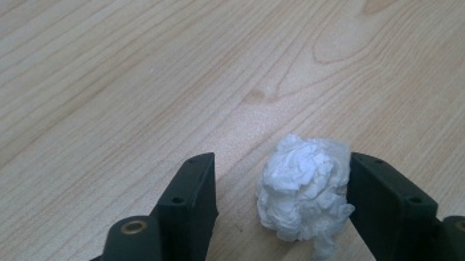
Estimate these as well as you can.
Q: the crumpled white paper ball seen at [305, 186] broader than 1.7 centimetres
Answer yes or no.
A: yes
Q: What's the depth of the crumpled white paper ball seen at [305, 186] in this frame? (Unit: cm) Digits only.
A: 8.4
